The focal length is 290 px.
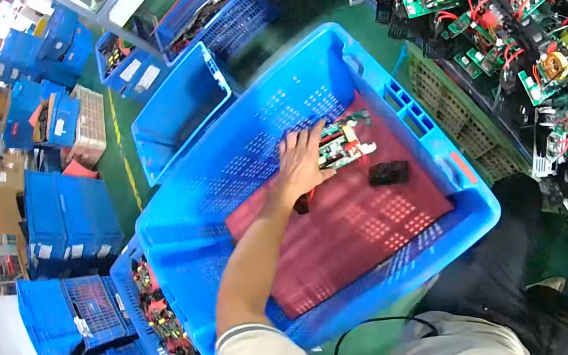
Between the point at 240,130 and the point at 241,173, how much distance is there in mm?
144

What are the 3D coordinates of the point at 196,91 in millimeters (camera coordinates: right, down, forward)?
(-448, -409, 1321)

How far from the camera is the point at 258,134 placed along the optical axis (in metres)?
0.572

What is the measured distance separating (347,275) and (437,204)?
27.4cm

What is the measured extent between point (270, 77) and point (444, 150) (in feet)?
0.957

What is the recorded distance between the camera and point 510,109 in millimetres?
278

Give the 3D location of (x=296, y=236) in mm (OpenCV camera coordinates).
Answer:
(28, 148, 712)

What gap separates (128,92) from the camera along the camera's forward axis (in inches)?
57.89

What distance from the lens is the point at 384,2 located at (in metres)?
0.377

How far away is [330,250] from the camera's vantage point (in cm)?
67.4

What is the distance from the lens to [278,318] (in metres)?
0.699

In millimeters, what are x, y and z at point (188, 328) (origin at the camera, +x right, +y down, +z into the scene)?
(-215, 306, 507)

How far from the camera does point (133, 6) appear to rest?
1.009 metres

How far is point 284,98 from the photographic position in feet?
1.668

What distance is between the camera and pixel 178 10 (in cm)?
134.9

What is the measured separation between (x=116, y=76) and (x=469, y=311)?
1.820 meters
